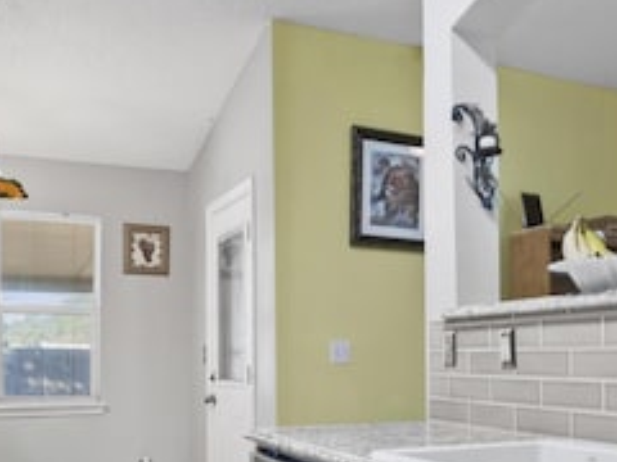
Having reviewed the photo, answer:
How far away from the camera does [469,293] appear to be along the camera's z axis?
2.27 meters

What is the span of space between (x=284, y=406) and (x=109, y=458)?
2.06m

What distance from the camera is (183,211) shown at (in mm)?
5326

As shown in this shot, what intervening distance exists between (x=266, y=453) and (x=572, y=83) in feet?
10.6

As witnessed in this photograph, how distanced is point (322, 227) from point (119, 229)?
208cm

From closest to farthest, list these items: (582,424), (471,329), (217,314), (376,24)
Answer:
(582,424) < (471,329) < (376,24) < (217,314)

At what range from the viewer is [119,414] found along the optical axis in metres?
4.97

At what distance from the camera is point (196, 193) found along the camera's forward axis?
508 cm

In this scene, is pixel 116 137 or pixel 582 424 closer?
pixel 582 424

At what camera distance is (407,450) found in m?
1.54

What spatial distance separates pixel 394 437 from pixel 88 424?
3.54 meters

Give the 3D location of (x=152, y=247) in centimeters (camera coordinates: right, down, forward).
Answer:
(-106, 14, 523)

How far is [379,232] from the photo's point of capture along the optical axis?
146 inches

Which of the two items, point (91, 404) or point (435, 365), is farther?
point (91, 404)

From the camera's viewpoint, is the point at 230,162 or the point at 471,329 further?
the point at 230,162

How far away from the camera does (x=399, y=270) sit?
12.2 feet

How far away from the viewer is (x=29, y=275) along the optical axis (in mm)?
4970

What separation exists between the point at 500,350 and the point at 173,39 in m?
2.59

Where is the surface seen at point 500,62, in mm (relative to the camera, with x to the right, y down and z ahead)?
(1059, -900, 4161)

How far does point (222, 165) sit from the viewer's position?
4.47 m

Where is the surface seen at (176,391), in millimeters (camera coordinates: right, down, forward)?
(-907, 1129, 5117)

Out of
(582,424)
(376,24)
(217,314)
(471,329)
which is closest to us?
(582,424)

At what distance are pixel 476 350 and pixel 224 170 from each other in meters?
2.60
